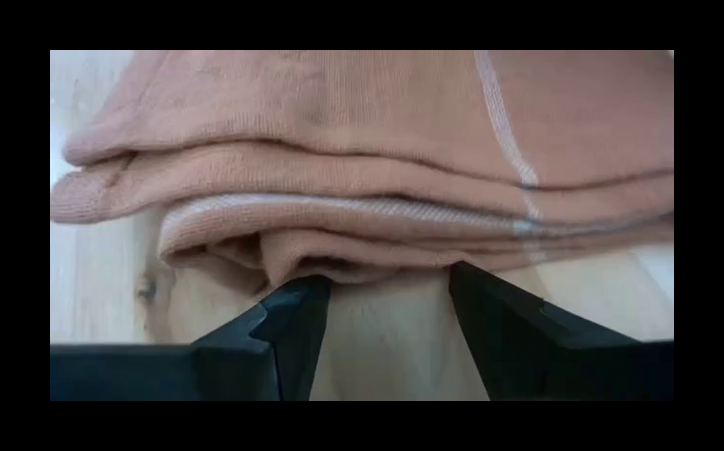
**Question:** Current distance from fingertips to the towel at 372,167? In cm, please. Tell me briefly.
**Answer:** About 4.0 cm from the towel at 372,167.

